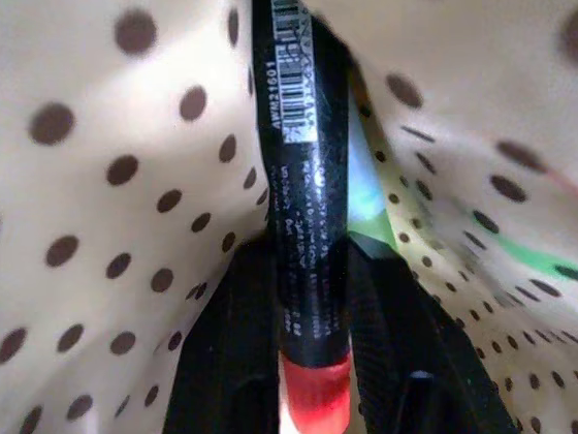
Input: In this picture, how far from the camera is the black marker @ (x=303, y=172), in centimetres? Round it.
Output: 8 centimetres
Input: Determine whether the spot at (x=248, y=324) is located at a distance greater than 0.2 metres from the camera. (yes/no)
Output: no
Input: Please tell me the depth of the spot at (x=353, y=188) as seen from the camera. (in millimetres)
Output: 97 millimetres
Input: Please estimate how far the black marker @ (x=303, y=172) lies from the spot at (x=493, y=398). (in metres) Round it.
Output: 0.05 metres
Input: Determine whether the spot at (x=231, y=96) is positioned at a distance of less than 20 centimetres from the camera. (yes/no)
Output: yes
